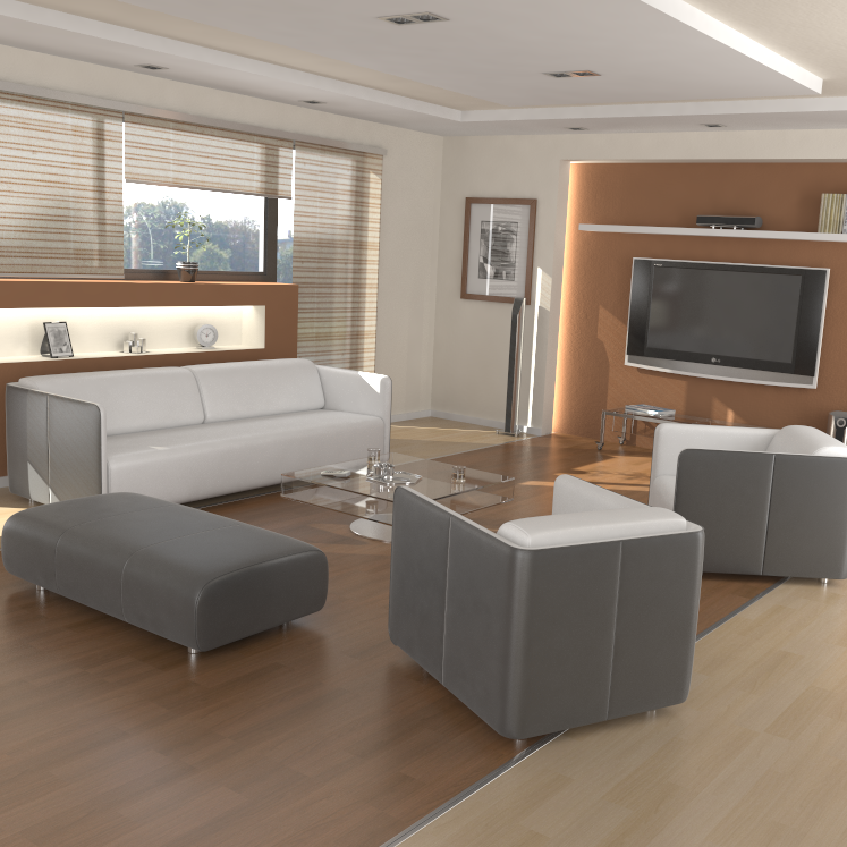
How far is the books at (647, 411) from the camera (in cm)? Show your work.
Endpoints: (625, 407), (674, 414)
Real size ≈ 40.0 cm
Size in the image = √((674 - 625)² + (414 - 407)²) = 49 px
Focal length ≈ 1010 px
Distance from the camera = focal length × real size / size in the image = 1010 × 40.0 / 49 = 824.5 cm
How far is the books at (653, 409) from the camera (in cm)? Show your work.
Endpoints: (625, 406), (674, 414)
Real size ≈ 39.9 cm
Size in the image = √((674 - 625)² + (414 - 406)²) = 50 px
Distance from the camera = focal length × real size / size in the image = 1010 × 39.9 / 50 = 806.0 cm
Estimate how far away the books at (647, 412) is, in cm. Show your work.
Endpoints: (624, 407), (674, 414)
Real size ≈ 40.5 cm
Size in the image = √((674 - 624)² + (414 - 407)²) = 50 px
Distance from the camera = focal length × real size / size in the image = 1010 × 40.5 / 50 = 818.1 cm
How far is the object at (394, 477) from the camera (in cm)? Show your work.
Endpoints: (367, 474), (420, 479)
Real size ≈ 28.7 cm
Size in the image = √((420 - 367)² + (479 - 474)²) = 53 px
Distance from the camera = focal length × real size / size in the image = 1010 × 28.7 / 53 = 546.9 cm
